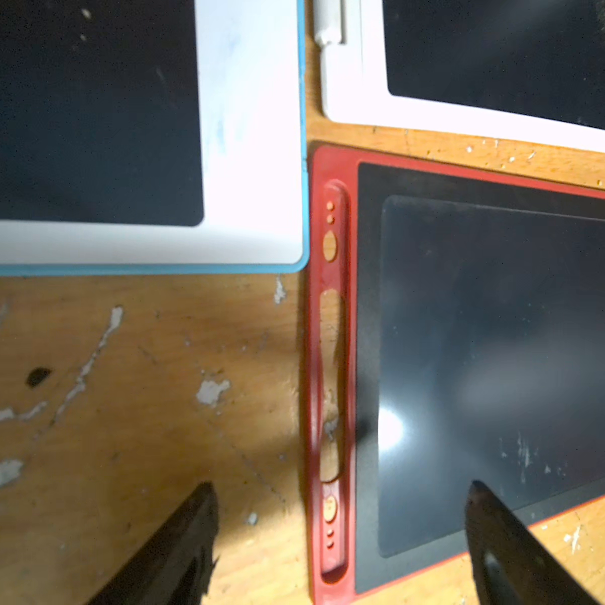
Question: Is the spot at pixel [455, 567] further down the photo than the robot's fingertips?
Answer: Yes.

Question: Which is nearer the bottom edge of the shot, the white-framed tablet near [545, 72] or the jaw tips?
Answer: The jaw tips are nearer the bottom of the shot than the white-framed tablet near [545, 72].

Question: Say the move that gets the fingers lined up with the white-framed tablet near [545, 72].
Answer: That's 8.5cm to the right and 10.5cm up.

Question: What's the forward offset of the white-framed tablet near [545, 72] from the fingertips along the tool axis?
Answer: 9.9cm from the fingertips.

